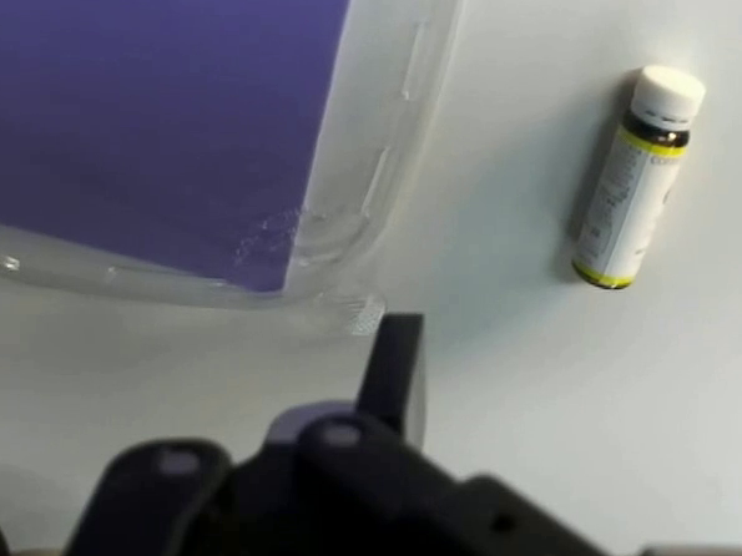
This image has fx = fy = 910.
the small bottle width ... 2.5 cm
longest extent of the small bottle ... 8.3 cm
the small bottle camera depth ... 31.3 cm
